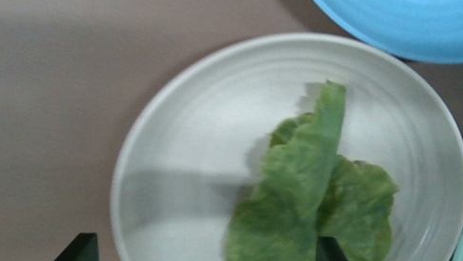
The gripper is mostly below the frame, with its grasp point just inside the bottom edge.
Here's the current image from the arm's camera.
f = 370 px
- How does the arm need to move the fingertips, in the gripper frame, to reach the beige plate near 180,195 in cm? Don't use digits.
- left: two centimetres, then up: one centimetre, then forward: six centimetres
